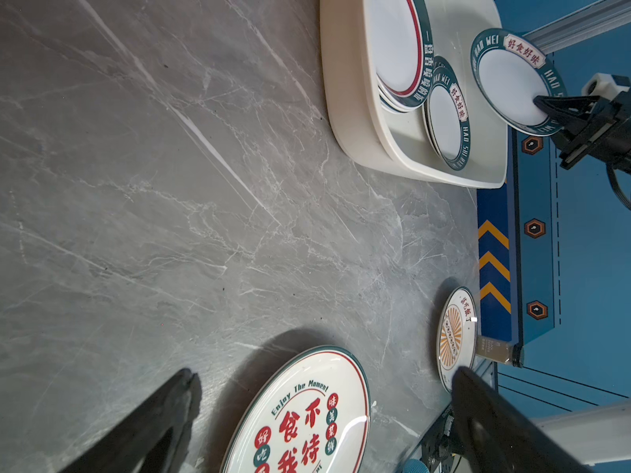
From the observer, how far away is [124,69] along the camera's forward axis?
194 mm

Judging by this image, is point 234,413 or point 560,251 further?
point 560,251

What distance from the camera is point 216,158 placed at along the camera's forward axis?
237 millimetres

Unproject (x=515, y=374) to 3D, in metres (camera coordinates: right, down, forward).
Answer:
(0.548, 0.353, 0.711)

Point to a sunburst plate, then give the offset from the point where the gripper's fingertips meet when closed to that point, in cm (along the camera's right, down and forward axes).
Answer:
[453,336], offset (29.2, 14.8, 46.1)

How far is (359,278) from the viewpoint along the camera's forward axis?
365 mm

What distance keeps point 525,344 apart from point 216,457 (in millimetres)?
789

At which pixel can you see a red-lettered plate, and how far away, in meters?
(307, 422), 0.301 meters

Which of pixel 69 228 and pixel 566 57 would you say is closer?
pixel 69 228

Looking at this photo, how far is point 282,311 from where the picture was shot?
0.28 meters

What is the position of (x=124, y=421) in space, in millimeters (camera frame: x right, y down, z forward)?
(-47, 42, 67)

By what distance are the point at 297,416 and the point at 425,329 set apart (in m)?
0.30

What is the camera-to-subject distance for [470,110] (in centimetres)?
54.4

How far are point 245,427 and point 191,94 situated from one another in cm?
26.9

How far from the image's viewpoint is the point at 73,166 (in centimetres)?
17.7

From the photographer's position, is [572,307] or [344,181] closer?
[344,181]

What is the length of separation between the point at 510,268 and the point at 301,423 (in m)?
0.68

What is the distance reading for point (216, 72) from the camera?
236mm

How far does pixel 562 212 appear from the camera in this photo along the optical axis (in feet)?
2.00
